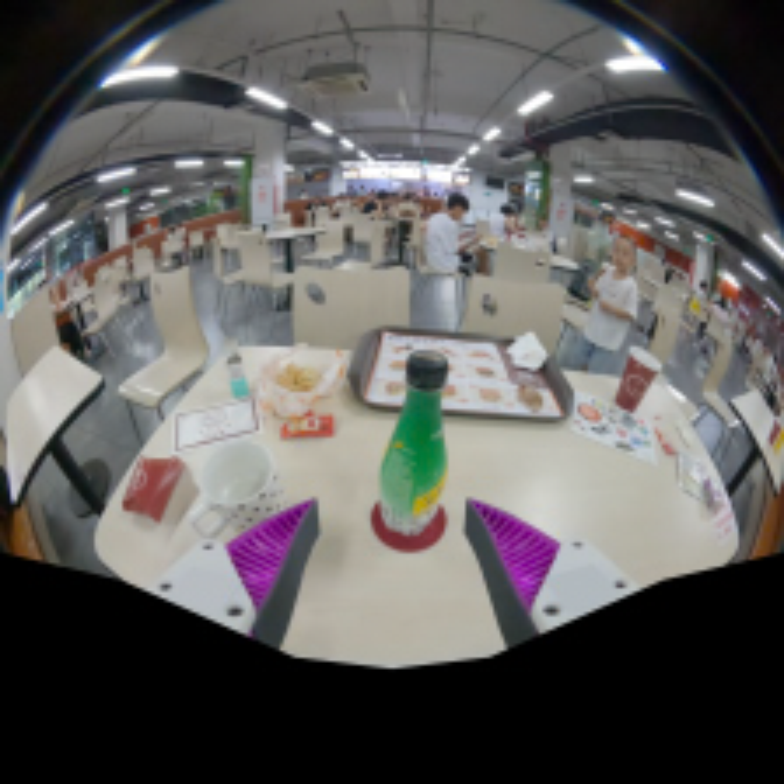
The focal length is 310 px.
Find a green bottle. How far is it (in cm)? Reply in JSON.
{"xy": [414, 460], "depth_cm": 23.0}
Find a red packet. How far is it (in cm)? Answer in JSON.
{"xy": [152, 488], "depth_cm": 29.0}
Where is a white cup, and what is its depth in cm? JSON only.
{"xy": [239, 484], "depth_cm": 33.9}
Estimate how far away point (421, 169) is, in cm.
581.1
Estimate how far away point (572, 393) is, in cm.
51.1
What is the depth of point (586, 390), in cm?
57.2
